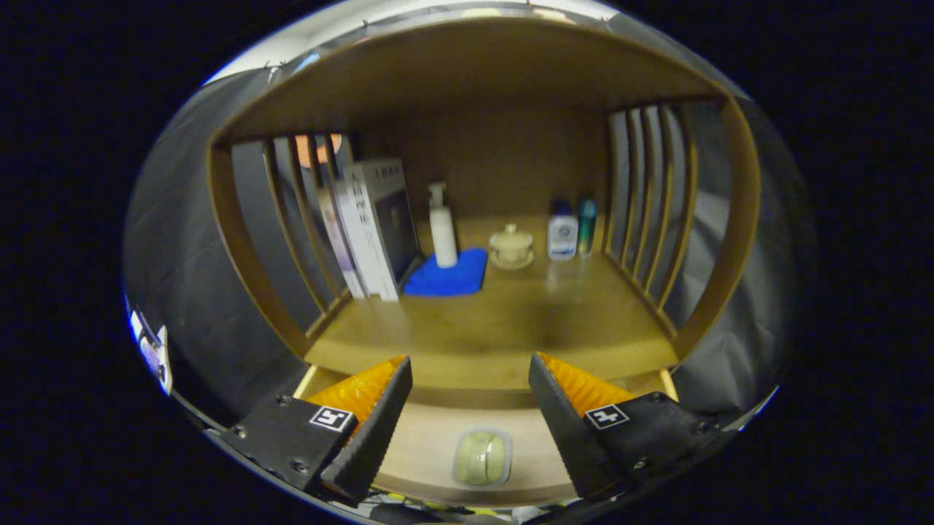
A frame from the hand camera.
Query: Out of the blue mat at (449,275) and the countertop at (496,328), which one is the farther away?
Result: The blue mat
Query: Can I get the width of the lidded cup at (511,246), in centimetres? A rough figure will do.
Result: About 9 cm
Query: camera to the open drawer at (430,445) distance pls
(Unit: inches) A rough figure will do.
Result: About 10 in
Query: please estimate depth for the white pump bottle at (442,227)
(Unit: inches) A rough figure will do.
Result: About 18 in
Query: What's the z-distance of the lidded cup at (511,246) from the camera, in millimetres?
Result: About 440 mm
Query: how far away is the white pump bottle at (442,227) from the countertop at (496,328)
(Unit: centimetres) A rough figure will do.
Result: About 25 cm
